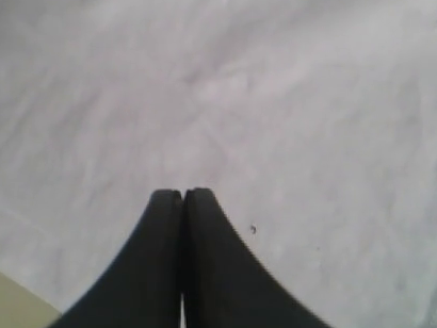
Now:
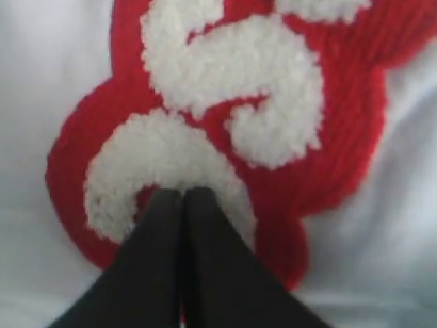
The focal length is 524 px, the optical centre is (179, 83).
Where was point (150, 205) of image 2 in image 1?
on the gripper
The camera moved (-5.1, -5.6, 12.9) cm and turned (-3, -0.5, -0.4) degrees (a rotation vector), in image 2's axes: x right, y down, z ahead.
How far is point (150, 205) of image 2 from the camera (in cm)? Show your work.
Match in image 1: it moves with the camera, so can't triangulate
Estimated depth ~ 10.6 cm
